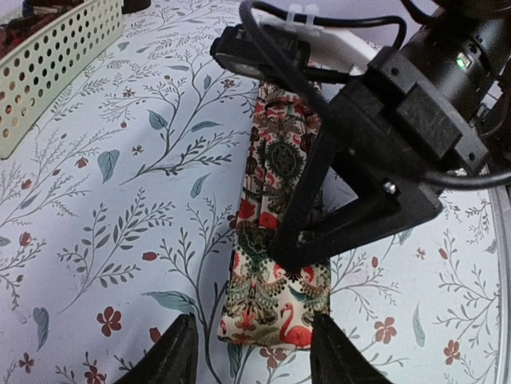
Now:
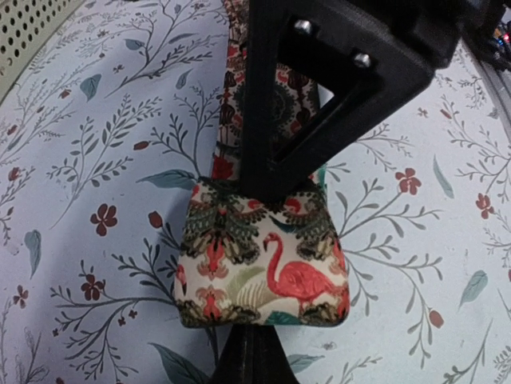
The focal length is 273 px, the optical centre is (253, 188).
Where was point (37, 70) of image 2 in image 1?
[58, 117]
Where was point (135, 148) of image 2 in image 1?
[143, 257]
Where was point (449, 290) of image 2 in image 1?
out of view
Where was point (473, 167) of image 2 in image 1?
[452, 313]
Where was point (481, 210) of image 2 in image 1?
[446, 357]
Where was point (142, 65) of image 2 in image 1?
[161, 153]
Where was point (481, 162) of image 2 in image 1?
[463, 306]
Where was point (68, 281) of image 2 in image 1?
[72, 365]
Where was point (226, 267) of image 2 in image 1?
moved
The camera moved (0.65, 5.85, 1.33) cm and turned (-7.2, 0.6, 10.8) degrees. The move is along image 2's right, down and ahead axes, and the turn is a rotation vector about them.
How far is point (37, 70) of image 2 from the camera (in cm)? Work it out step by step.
In image 1: (58, 117)
Lens distortion: too large to triangulate
Depth by eye ≈ 19.9 cm
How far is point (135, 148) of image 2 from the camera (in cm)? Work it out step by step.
In image 1: (143, 257)
Lens distortion: too large to triangulate
Depth by eye ≈ 14.8 cm
